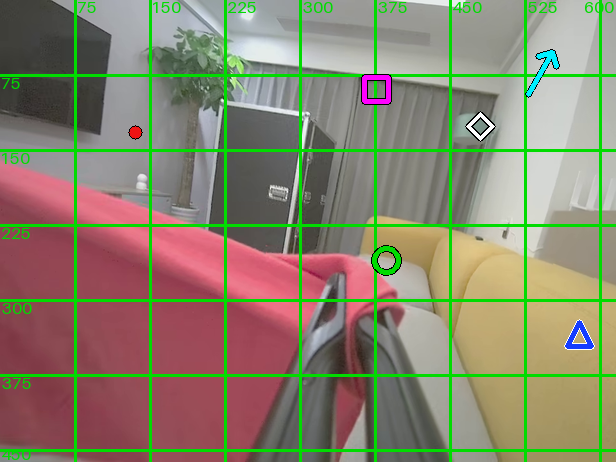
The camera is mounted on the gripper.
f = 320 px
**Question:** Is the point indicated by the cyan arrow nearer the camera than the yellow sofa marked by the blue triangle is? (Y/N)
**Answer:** N.

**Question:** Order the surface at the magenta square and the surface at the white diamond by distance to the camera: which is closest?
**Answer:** The surface at the white diamond.

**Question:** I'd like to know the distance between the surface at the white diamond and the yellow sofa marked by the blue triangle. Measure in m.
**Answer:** 2.57 m.

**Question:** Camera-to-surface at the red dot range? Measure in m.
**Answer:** 2.88 m.

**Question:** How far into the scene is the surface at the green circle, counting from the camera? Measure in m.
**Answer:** 2.23 m.

